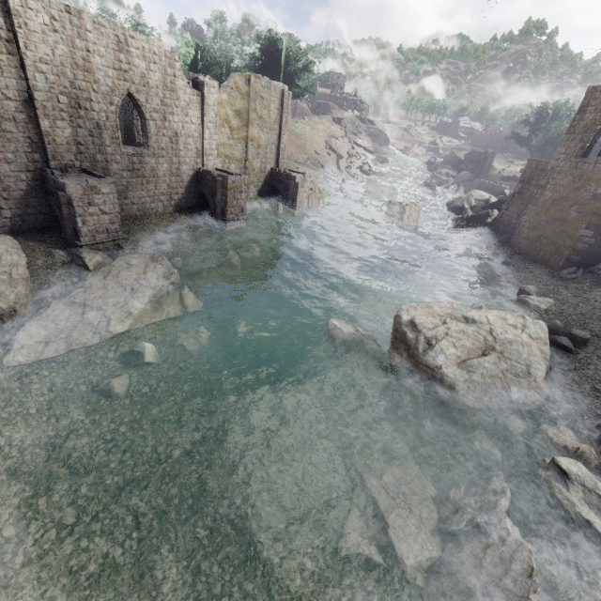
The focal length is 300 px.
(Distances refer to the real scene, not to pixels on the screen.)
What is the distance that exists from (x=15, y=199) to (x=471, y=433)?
22479 millimetres

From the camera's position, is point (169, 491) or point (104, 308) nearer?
point (169, 491)

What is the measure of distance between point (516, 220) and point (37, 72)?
34413mm

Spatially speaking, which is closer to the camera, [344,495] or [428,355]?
[344,495]

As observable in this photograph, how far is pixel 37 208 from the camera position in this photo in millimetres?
15344

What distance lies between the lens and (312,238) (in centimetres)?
2589

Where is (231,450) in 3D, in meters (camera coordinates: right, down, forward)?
(-2.23, 4.84, 9.72)

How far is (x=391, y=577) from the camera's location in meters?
7.41

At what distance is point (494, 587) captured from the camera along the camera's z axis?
664 cm

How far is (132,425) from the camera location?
31.9ft

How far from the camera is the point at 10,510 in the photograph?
7.38 meters

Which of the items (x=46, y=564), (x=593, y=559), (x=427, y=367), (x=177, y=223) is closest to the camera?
(x=46, y=564)

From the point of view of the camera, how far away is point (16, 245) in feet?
41.5

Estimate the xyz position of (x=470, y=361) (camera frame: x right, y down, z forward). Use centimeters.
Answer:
(640, 229, 1135)

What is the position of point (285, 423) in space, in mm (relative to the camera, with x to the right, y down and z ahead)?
(-558, 4443, 10812)

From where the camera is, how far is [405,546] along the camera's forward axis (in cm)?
764

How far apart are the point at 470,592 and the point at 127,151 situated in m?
23.8

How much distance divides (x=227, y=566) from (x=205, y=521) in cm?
120

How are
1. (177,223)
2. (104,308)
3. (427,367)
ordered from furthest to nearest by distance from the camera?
(177,223)
(104,308)
(427,367)

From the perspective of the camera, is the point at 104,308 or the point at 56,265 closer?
the point at 104,308

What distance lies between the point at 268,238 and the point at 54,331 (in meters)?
15.4

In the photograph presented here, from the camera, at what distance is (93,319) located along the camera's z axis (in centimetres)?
1225

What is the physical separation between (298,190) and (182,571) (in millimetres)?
27832
